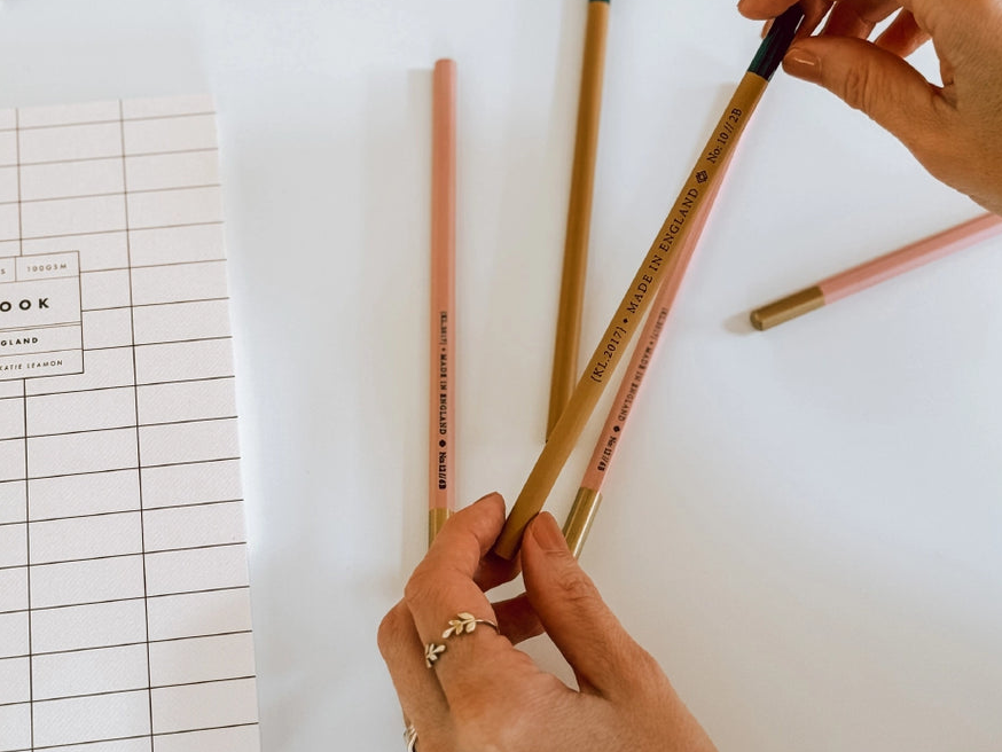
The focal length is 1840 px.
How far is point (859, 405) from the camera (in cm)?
58.8
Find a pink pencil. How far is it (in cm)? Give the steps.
Position in the image: (443, 294)
Opposite edges: (432, 540), (443, 57)
Size in the image = sqrt((443 - 432)^2 + (540 - 57)^2) = 483 px
Real size: about 15.4 cm
Distance = focal length * real size / size in the image = 1840 * 15.4 / 483 = 58.7 cm
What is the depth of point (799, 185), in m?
0.616
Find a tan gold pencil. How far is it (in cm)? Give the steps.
Position in the image: (649, 277)
Opposite edges: (503, 555), (795, 5)
Size in the image = sqrt((795 - 503)^2 + (555 - 5)^2) = 623 px
Real size: about 18.2 cm
Distance = focal length * real size / size in the image = 1840 * 18.2 / 623 = 53.8 cm
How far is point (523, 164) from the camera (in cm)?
61.5
